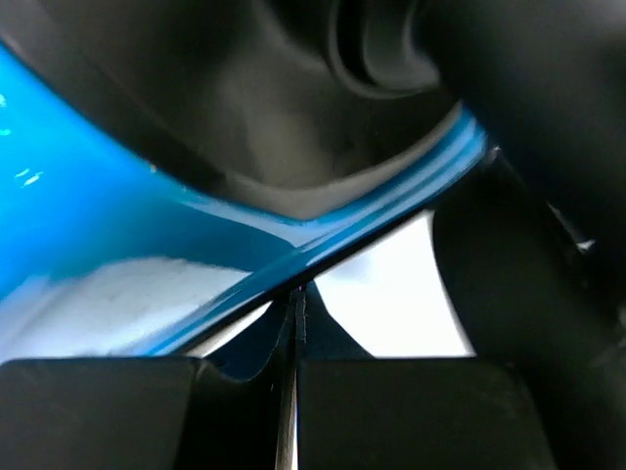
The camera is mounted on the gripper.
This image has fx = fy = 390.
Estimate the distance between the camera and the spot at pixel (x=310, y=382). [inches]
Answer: 1.3 inches
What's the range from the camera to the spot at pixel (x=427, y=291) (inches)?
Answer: 8.8 inches
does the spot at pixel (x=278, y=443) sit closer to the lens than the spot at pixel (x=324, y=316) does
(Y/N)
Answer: Y
